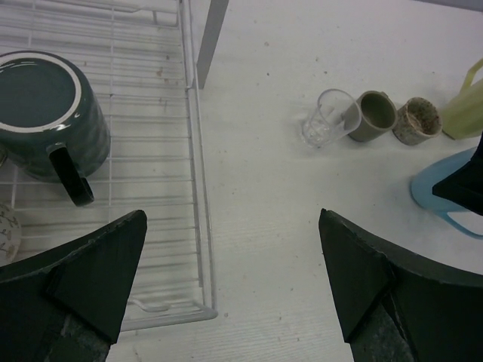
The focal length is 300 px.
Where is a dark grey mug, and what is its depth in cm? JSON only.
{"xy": [54, 131], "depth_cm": 22.0}
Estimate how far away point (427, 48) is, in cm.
59.0
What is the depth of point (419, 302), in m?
0.071
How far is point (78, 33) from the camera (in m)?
0.395
